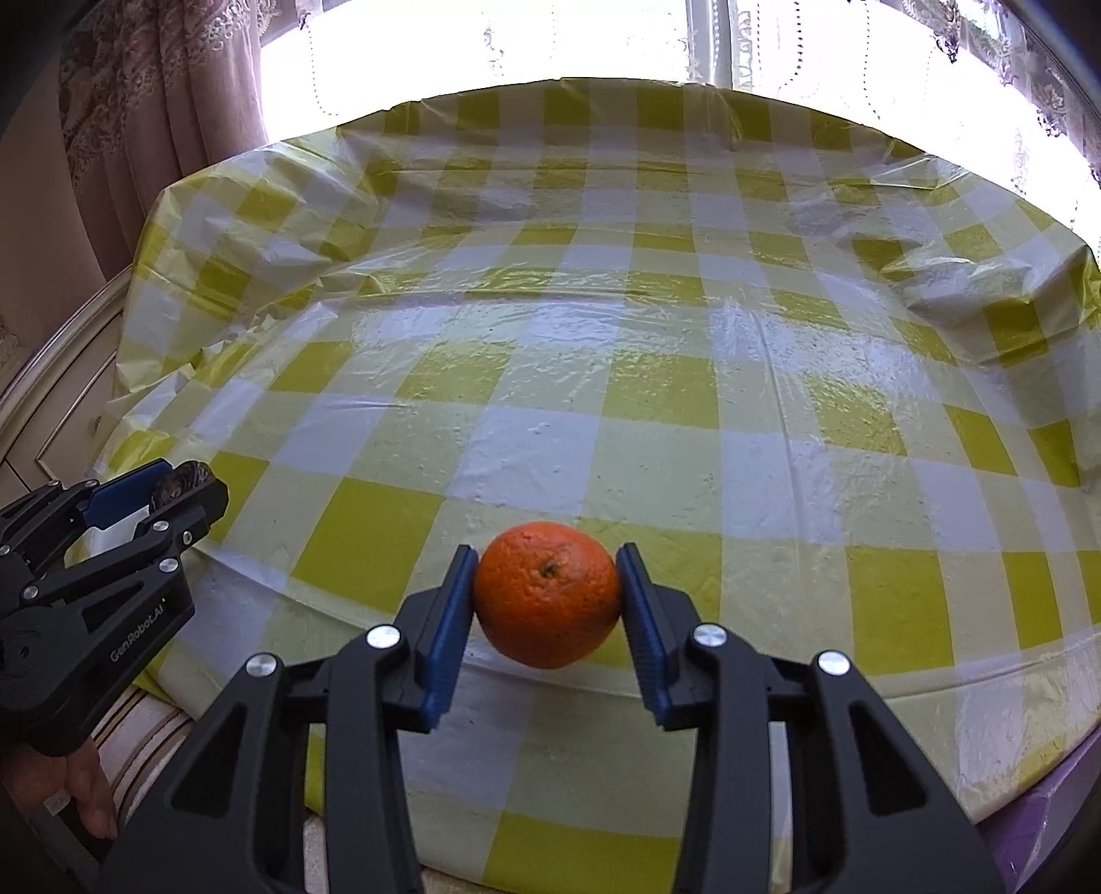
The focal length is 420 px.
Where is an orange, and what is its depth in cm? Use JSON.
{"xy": [544, 582], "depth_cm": 10.0}
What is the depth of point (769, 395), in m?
0.199
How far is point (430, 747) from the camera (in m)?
0.108
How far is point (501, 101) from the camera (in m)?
0.391
